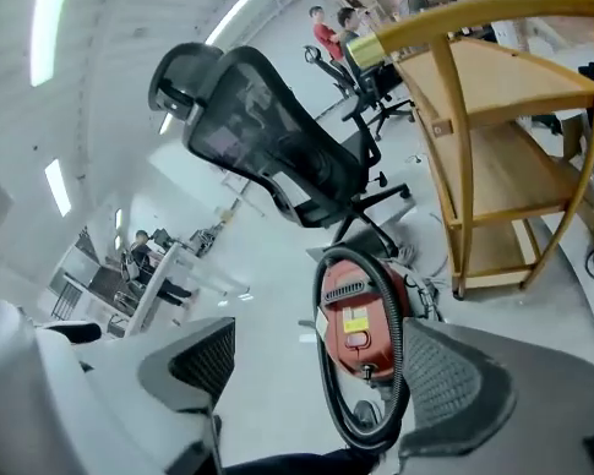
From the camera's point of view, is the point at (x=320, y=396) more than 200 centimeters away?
no
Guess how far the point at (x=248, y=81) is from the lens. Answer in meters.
approximately 0.413 meters
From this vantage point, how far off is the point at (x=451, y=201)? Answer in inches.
approximately 13.0 inches
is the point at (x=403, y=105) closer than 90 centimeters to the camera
no
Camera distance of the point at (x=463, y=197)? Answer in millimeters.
approximately 218 millimeters
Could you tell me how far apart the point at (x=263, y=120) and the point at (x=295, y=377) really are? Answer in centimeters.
approximately 116.1 centimeters
